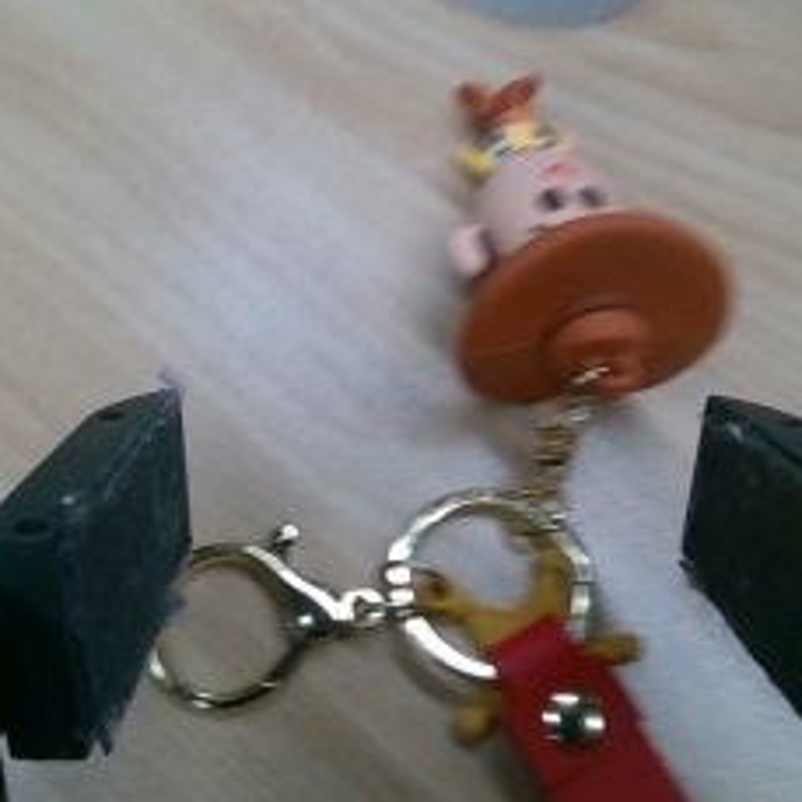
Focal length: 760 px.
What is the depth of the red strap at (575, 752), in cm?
10.6
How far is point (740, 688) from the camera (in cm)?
11.4
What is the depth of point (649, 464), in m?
0.13
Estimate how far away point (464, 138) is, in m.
0.15
